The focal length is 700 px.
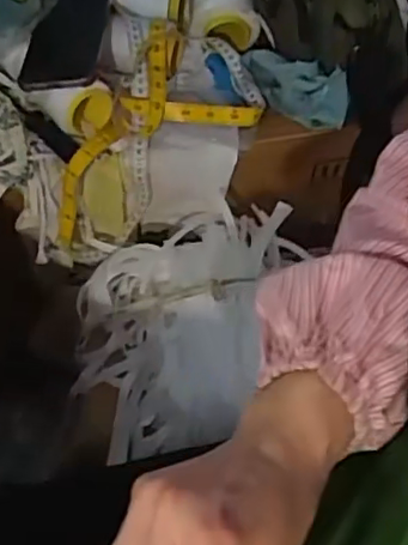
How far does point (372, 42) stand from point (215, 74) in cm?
20.1

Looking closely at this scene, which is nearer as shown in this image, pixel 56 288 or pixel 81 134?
pixel 81 134

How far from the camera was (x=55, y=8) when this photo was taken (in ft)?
2.502

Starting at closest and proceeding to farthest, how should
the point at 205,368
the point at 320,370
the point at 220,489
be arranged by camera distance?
the point at 220,489 < the point at 320,370 < the point at 205,368

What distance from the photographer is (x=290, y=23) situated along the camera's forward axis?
0.729 meters

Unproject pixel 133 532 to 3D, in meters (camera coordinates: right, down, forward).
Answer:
(-0.032, 0.117, 0.329)

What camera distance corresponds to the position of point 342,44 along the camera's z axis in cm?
68.4

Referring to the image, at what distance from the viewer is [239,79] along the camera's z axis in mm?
772

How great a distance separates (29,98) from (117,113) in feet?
0.323

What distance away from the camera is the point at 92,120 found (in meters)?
0.708

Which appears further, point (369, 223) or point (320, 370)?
point (369, 223)

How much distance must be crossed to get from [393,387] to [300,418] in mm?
51

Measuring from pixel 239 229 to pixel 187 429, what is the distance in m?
0.230

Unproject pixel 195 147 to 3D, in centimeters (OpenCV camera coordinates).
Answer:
(-0.9, -12.7, 71.4)

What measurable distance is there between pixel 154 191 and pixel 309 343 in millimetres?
402

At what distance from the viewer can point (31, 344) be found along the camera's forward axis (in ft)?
2.795

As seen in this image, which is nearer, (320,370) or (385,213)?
(320,370)

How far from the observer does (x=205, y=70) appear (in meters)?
0.781

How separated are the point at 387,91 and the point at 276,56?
11.8 centimetres

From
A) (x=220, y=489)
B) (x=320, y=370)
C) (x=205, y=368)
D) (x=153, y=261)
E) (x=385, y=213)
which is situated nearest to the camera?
(x=220, y=489)

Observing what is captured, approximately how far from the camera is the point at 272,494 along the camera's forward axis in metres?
0.330

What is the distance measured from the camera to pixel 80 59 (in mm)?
795

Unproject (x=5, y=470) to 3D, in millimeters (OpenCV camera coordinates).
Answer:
(-311, 308, 1118)
